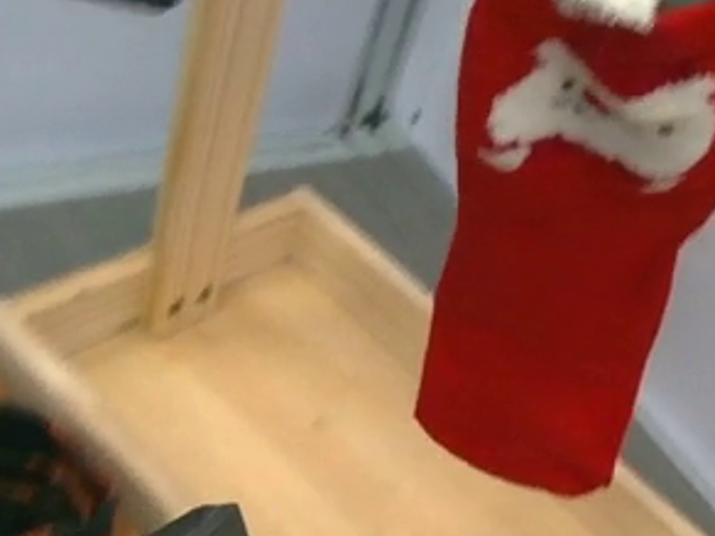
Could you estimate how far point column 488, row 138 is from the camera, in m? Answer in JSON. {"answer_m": 0.299}
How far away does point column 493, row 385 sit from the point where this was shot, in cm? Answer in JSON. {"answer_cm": 37.4}
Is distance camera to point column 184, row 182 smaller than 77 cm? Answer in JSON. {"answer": true}
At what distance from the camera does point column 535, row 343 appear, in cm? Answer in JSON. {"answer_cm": 35.1}
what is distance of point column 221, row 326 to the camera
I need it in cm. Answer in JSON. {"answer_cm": 68.5}
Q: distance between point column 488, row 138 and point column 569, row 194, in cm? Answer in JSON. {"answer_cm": 2.8}
